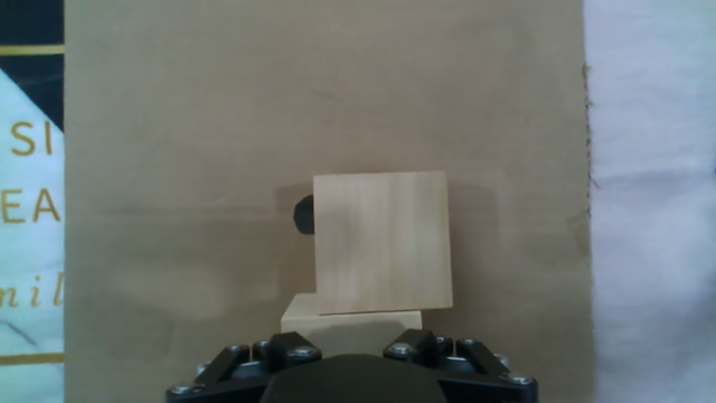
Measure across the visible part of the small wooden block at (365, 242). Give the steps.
Real size ~ 5.8 cm
Endpoints: (316, 245), (449, 239)
Size in pixels = sqrt((449 - 316)**2 + (245 - 239)**2) = 133 px
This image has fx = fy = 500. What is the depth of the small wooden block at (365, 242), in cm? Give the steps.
Distance = focal length * real size / size in pixels = 500 * 5.8 / 133 = 21.8 cm
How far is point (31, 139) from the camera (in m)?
0.28
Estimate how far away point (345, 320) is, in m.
0.19
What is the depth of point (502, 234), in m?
0.29
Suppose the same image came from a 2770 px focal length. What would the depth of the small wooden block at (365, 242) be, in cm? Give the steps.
Distance = focal length * real size / size in pixels = 2770 * 5.8 / 133 = 120.8 cm
